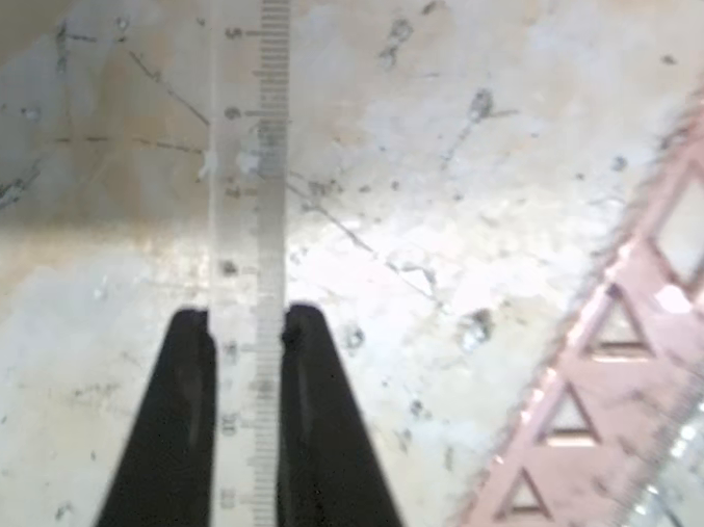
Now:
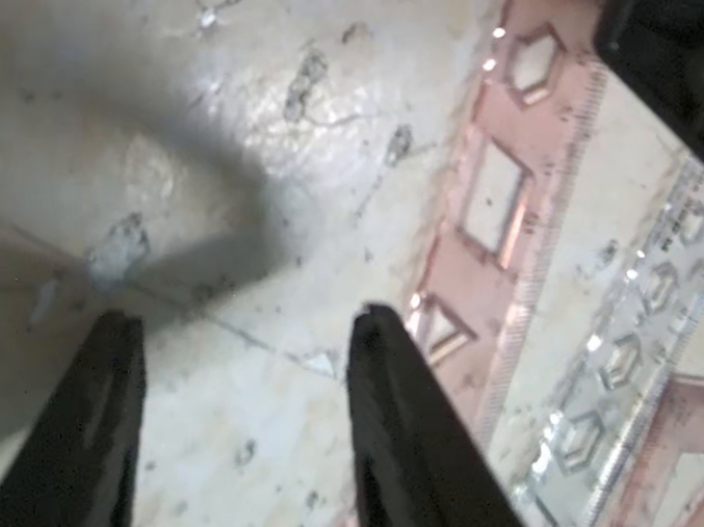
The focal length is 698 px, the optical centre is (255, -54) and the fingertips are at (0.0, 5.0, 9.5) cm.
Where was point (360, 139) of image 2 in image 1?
[444, 94]
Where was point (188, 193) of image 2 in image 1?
[307, 110]
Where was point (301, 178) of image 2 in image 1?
[393, 116]
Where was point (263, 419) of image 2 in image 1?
[369, 314]
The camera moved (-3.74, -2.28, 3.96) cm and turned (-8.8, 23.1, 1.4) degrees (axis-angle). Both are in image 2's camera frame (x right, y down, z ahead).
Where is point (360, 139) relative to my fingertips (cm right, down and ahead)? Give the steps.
Same point in image 1: (444, 94)
Lens distortion: small
Corrected for the turn = (444, 94) rotated by (8.8, -23.1, -1.4) degrees = (158, -20)
Disparity in x = 158 - 360 = -202 px
Pixels from centre = 158 - 255 = -97 px
Depth = (focal length × move right - pixels from centre × move ahead) / disparity = (698 × (-3.74) - (-97) × 3.96) / (-202) = (-2610.52 - (-384.12)) / (-202) = -2226.4 / (-202) = 11.0 cm
Right of the camera = (x - centre x) × depth / focal length = (360 - 255) × 11.0 / 698 = 1.7 cm
Down from the camera = (y - centre y) × depth / focal length = (139 - (-54)) × 11.0 / 698 = 3.0 cm
Offset = (right, down, depth) - fingertips = (1.7, 3.0, 11.0) - (0.0, 5.0, 9.5) = (1.7, -2.0, 1.5) cm
Between the fingers? no
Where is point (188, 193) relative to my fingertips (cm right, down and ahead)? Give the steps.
Same point in image 1: (307, 110)
Lens distortion: small
Corrected for the turn = (307, 110) rotated by (8.8, -23.1, -1.4) degrees = (21, 6)
Disparity in y = 6 - 193 = -187 px
Pixels from centre = 6 - (-54) = 60 px
Depth = (focal length × move down - pixels from centre × move ahead) / disparity = (698 × (-2.28) - 60 × 3.96) / (-187) = (-1591.44 - 237.6) / (-187) = -1829.04 / (-187) = 9.8 cm
Right of the camera ≈ -0.9 cm
Down from the camera ≈ 3.3 cm
Offset = (right, down, depth) - fingertips = (-0.9, 3.3, 9.8) - (0.0, 5.0, 9.5) = (-0.9, -1.7, 0.3) cm
Between the fingers? maybe
